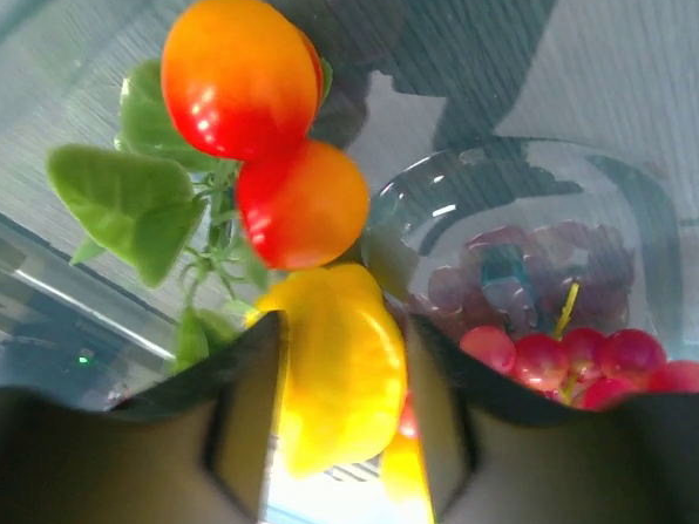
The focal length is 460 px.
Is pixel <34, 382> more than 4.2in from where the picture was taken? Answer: Yes.
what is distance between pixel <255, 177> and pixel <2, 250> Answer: 191mm.
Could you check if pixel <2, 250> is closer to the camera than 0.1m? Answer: No.
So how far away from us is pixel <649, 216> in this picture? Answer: 133mm.
